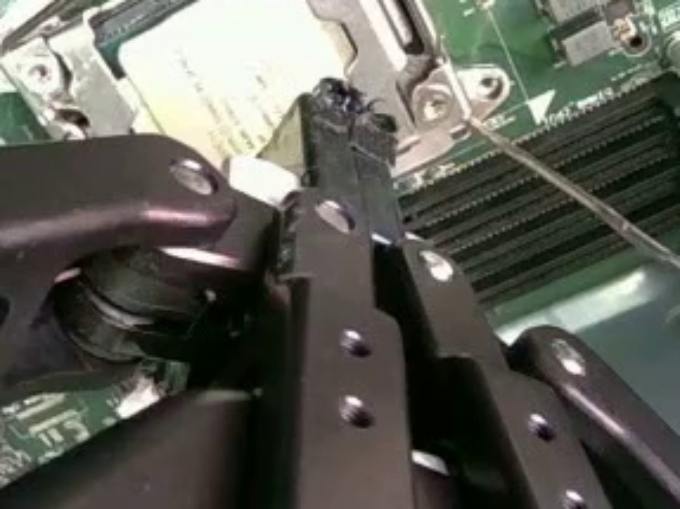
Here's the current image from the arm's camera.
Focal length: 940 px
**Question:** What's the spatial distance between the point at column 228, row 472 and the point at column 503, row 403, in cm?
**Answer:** About 3.2cm, straight-line.

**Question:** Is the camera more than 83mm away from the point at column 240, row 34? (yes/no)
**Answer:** yes

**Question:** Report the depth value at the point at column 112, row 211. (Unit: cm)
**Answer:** About 9.8cm.

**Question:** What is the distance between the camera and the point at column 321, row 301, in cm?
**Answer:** The point at column 321, row 301 sits about 10.1cm away.

